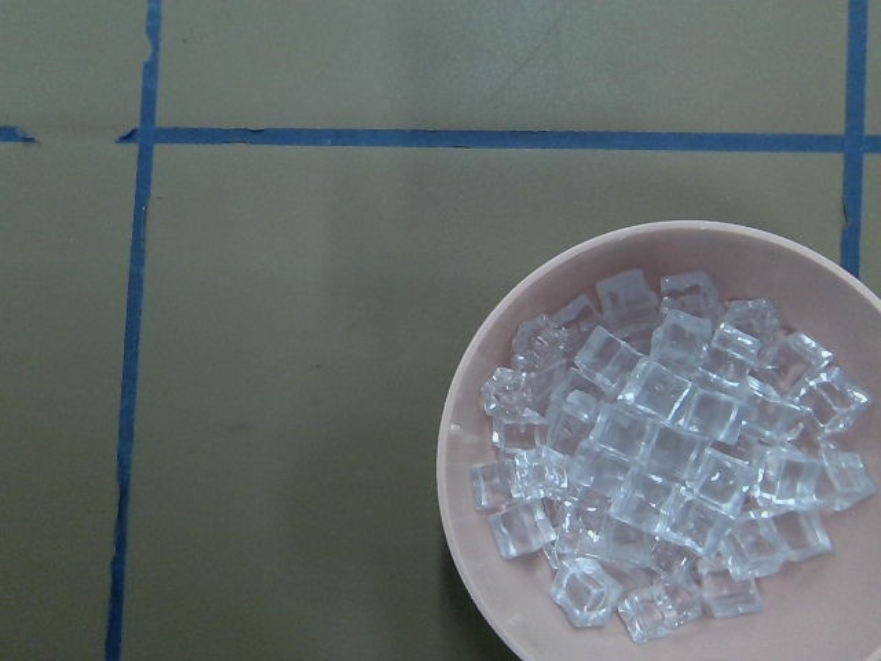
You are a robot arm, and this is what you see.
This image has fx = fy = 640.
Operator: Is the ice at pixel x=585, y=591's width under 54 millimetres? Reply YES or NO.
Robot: YES
